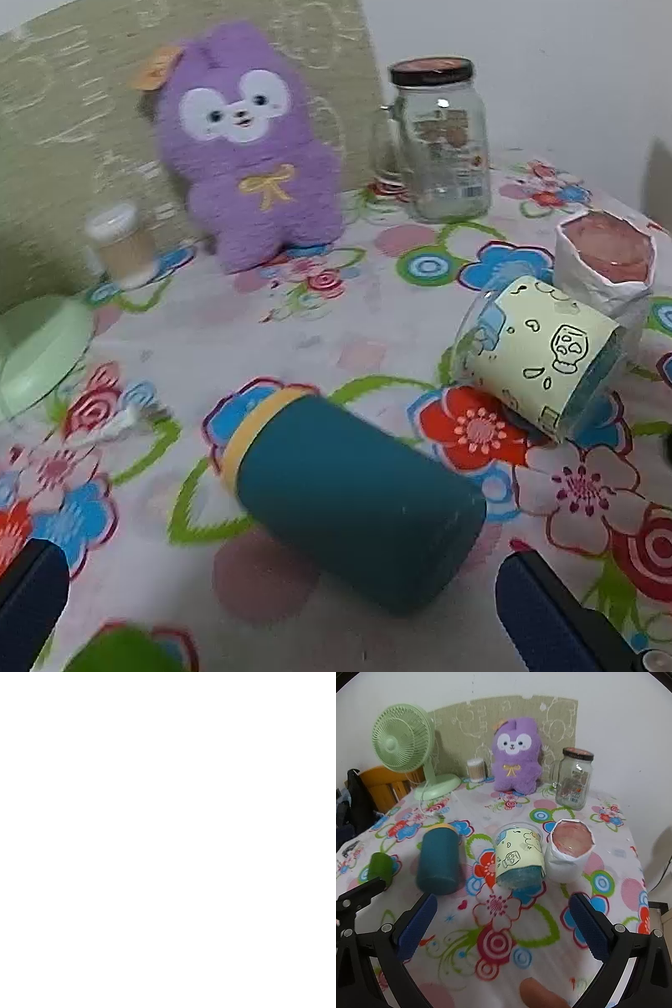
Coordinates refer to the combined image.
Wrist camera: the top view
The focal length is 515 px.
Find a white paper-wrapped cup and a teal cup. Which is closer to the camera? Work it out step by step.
White paper-wrapped cup: pixel (605, 263), depth: about 23.1 cm
Teal cup: pixel (350, 493), depth: about 19.8 cm
Depths: 19.8 < 23.1
Answer: teal cup
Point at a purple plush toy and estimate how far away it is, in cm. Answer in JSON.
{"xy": [249, 141], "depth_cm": 38.1}
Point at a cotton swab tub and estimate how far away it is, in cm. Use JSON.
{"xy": [123, 242], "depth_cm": 45.2}
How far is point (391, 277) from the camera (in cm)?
38.3
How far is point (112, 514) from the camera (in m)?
0.288
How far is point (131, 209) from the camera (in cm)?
45.3
